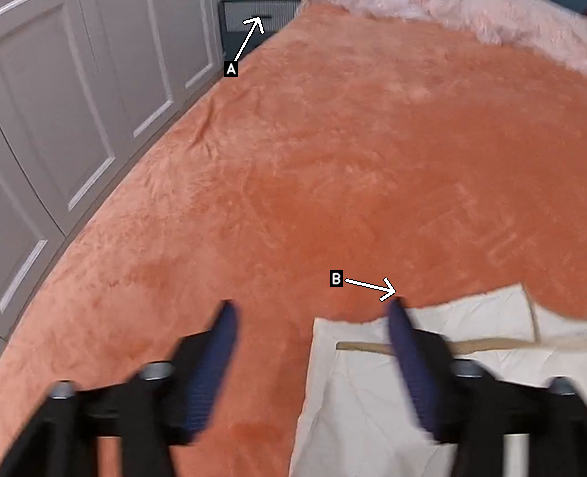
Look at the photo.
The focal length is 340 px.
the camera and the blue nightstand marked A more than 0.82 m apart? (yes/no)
yes
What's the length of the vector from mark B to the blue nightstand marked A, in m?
1.575 m
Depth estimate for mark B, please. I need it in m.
0.302 m
